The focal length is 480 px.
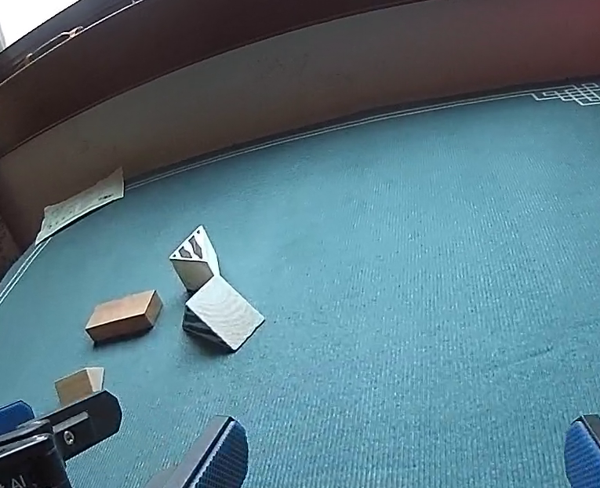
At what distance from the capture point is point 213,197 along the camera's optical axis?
0.50m

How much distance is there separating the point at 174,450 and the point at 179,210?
0.31 metres

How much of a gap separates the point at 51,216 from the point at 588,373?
0.69m

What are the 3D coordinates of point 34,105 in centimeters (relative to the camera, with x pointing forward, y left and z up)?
(67.7, 43.9, 22.6)

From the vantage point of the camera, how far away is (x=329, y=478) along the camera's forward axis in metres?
0.19

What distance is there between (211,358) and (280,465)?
9.6 cm

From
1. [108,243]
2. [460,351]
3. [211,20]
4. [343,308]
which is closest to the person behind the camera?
[460,351]

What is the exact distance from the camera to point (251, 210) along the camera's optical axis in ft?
1.44

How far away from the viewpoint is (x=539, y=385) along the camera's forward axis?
0.19 meters

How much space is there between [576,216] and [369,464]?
8.28 inches

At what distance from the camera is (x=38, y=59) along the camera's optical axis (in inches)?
25.12

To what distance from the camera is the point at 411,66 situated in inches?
21.96

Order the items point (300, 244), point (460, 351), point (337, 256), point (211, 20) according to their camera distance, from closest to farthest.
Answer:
1. point (460, 351)
2. point (337, 256)
3. point (300, 244)
4. point (211, 20)

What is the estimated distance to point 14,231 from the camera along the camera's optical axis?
2.631 ft

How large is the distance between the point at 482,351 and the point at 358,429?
0.234 feet

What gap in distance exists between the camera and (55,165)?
0.72 m

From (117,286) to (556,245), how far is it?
35.3 centimetres

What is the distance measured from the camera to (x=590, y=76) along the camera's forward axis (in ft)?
1.62

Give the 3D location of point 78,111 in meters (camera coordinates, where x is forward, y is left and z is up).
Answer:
(0.670, 0.347, 0.204)

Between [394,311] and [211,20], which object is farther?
[211,20]

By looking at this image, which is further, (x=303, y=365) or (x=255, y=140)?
(x=255, y=140)

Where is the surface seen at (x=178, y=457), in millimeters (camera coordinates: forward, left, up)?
(228, 67, -106)

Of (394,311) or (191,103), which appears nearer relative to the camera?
(394,311)
